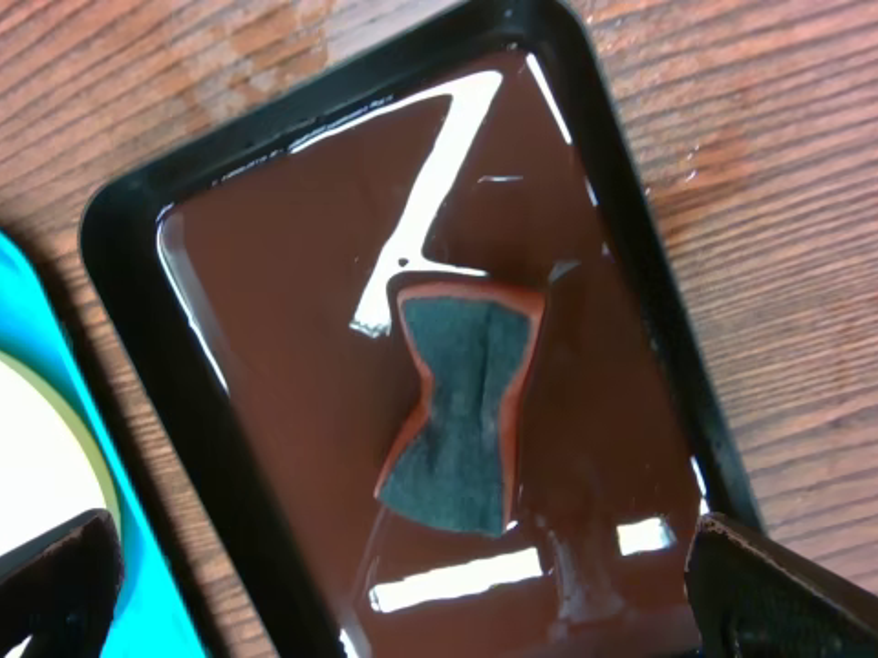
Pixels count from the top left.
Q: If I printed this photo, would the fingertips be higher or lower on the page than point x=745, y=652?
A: higher
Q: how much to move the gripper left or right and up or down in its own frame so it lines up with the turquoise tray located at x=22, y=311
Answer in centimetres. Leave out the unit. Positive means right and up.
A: (-17.2, -3.3)
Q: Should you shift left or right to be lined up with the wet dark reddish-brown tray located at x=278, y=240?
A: left
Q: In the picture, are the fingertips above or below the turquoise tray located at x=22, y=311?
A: below
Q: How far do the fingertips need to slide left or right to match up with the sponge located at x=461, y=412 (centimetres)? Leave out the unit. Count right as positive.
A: 2.2
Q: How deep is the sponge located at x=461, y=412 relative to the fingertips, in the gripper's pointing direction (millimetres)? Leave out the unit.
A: 113
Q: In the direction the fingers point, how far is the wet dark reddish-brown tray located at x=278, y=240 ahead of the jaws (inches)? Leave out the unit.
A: 6.3
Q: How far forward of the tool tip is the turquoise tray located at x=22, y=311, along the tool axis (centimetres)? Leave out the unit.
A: 17.2
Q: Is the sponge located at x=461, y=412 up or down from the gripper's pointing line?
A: down
